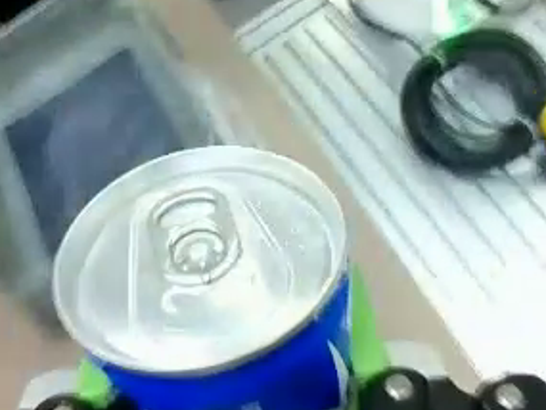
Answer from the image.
range to the blue can @ column 204, row 297 = 11.5 cm
the point at column 259, row 209 depth estimate = 12.4 cm
camera range to the point at column 318, row 152 = 58.8 cm
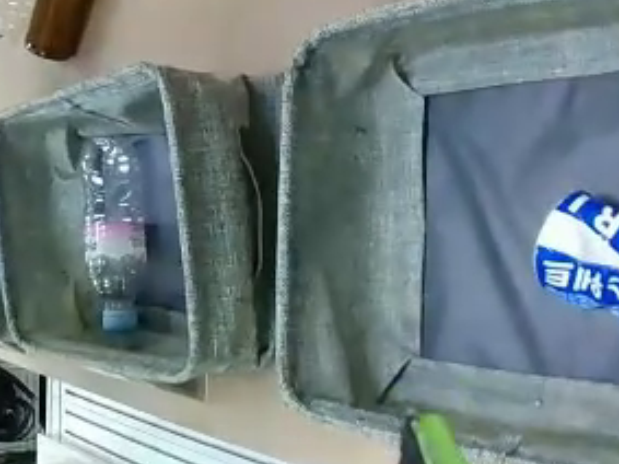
range to the basket @ column 340, row 244 = 48.1 cm
the point at column 176, row 241 depth estimate = 66.4 cm
camera range to the point at column 3, row 132 = 68.5 cm
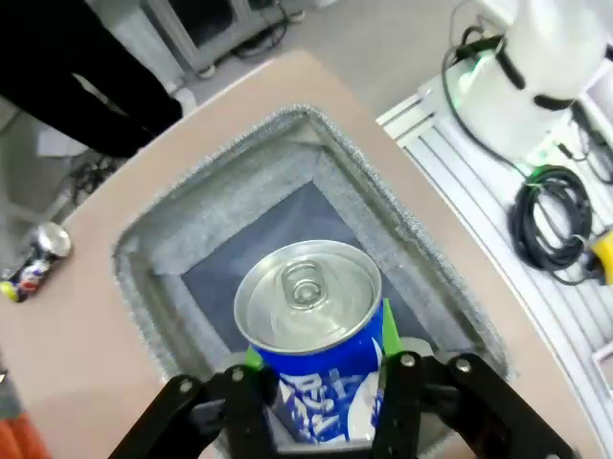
range to the blue can @ column 311, row 349 = 10.5 cm
the point at column 371, row 90 depth estimate = 128.3 cm
camera range to the point at column 411, row 237 = 25.0 cm
